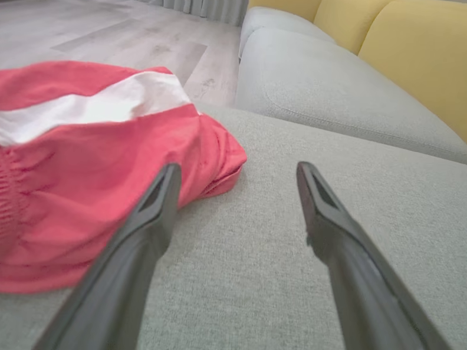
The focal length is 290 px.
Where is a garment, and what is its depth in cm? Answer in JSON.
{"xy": [25, 174], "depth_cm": 15.1}
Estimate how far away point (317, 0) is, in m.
2.56
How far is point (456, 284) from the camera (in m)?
0.24
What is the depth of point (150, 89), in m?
0.24
